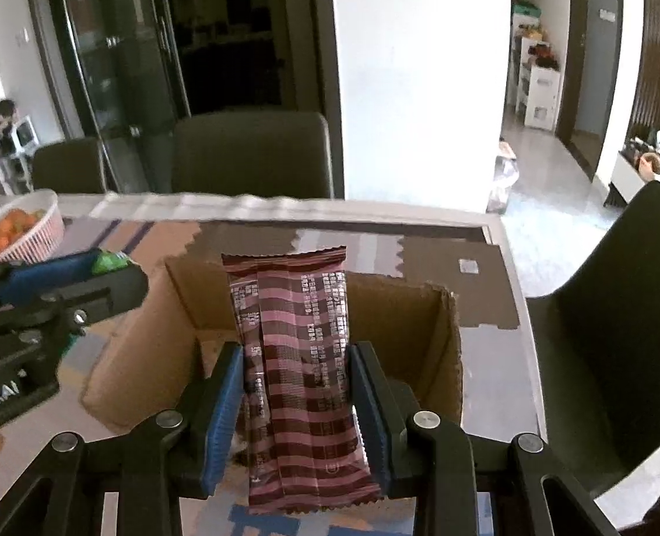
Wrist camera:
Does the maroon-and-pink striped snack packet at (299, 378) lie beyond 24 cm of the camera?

No.

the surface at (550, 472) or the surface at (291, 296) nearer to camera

The surface at (550, 472).

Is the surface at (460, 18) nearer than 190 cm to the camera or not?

Yes.

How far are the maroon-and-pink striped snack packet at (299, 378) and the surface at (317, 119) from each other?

64 cm.

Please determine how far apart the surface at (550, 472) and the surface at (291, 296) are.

9 cm.

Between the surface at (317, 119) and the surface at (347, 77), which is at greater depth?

The surface at (347, 77).

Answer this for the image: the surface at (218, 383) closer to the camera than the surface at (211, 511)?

Yes.

